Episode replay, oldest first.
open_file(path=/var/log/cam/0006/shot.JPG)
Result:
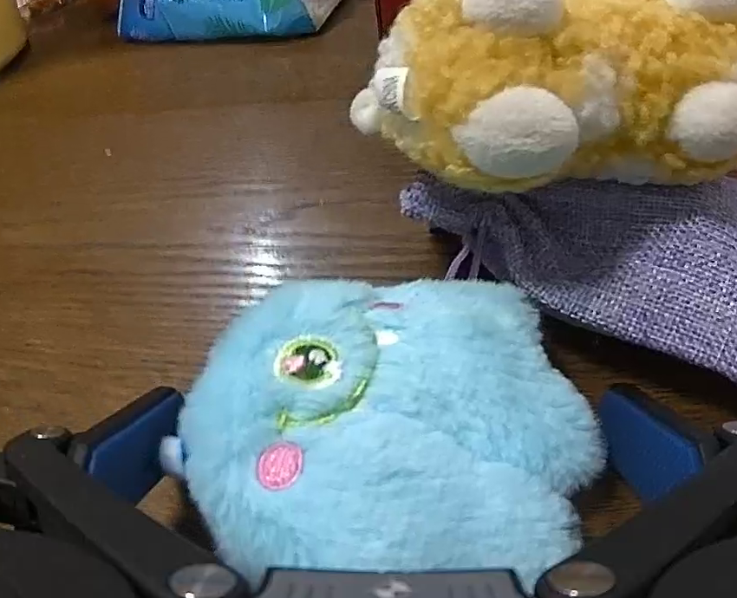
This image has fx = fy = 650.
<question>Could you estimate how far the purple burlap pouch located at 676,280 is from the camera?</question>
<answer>5.7in.</answer>
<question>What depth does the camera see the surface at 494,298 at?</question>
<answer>5.6in.</answer>
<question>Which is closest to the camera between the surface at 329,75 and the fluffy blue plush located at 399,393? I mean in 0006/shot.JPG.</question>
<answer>The fluffy blue plush located at 399,393.</answer>
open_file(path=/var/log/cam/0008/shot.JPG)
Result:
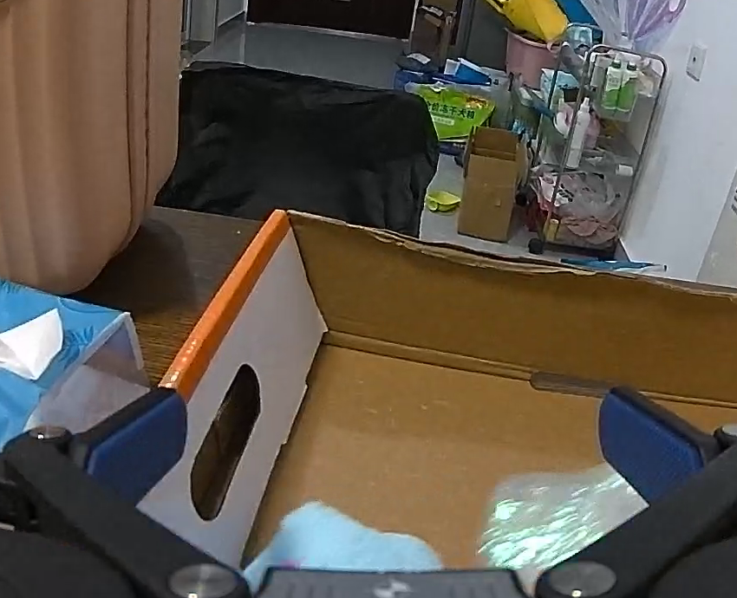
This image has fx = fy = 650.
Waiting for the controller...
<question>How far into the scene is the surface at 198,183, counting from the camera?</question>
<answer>43.6in.</answer>
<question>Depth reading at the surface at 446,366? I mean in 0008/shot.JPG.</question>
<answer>12.6in.</answer>
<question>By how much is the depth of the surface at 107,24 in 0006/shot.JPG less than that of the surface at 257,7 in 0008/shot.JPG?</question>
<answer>150.7in.</answer>
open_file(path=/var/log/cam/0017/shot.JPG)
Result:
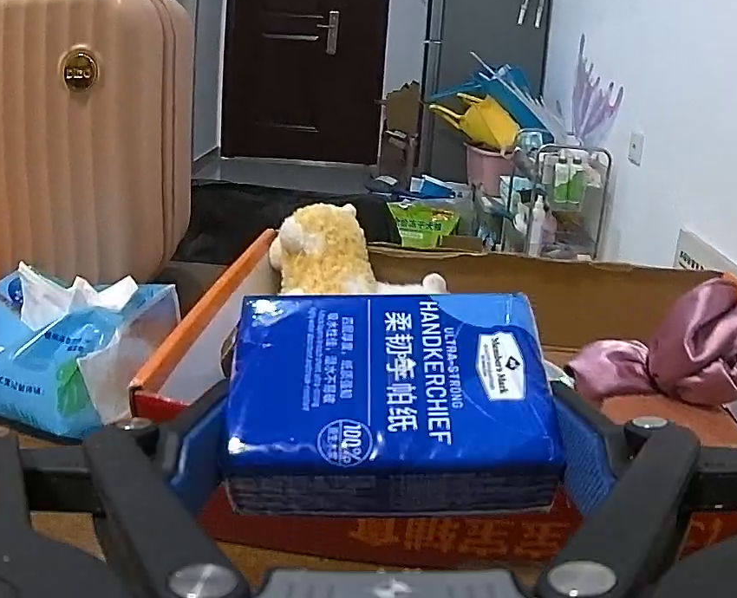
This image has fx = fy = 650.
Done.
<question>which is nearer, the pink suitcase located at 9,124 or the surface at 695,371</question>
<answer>The surface at 695,371.</answer>
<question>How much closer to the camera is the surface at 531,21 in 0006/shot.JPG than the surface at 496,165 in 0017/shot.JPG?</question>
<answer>92.0in.</answer>
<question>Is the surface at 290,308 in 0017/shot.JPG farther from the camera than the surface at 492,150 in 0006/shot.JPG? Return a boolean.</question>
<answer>True</answer>
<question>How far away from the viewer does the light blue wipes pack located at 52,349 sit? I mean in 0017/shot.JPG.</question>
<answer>12.1in.</answer>
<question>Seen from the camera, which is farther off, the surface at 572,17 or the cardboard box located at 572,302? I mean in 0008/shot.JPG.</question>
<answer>The surface at 572,17.</answer>
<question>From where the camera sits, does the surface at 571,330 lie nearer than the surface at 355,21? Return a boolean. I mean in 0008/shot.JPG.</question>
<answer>True</answer>
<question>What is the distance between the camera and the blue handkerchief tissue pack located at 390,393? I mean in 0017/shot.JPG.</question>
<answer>5.3in.</answer>
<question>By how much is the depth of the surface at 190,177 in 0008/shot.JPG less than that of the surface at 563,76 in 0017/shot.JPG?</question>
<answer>52.4in.</answer>
